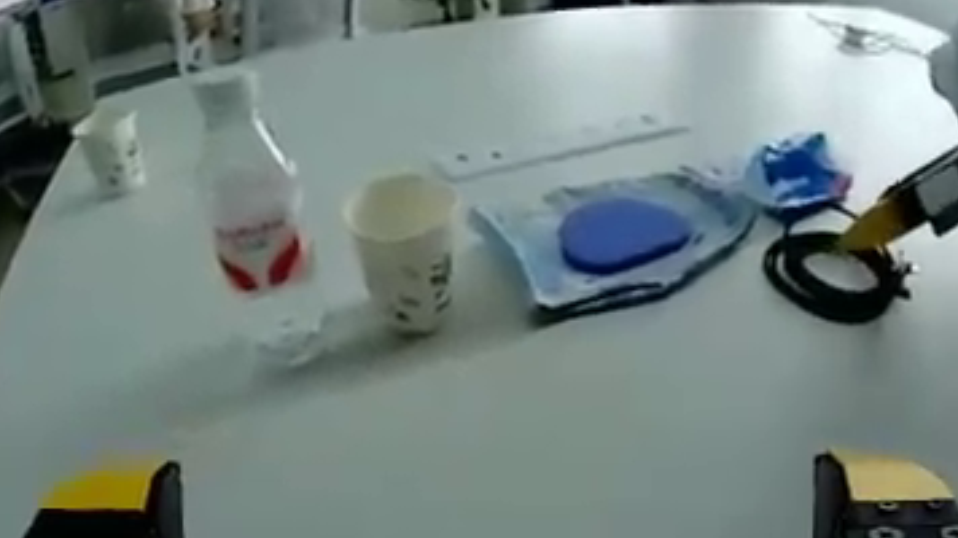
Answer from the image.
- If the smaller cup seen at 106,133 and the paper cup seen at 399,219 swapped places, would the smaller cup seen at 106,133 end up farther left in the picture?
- no
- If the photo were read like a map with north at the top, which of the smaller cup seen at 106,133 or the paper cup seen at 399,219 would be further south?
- the paper cup
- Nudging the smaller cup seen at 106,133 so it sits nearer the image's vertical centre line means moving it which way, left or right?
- right
